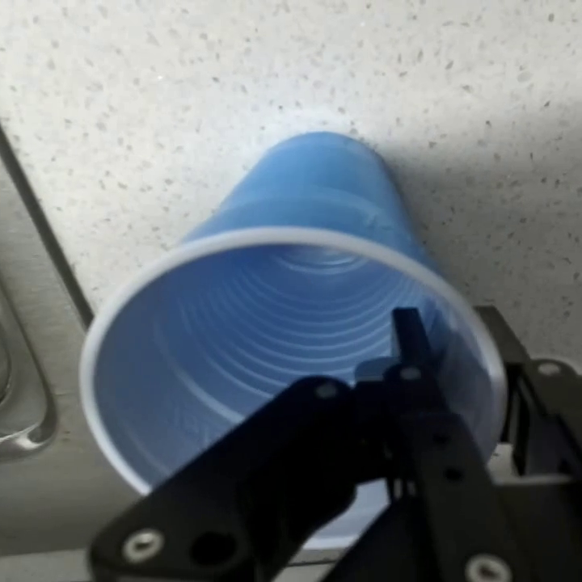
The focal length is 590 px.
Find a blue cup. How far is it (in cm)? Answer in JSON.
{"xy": [258, 308], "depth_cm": 20.8}
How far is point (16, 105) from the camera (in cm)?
21.9
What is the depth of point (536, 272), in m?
0.24
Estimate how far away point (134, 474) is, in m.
0.14
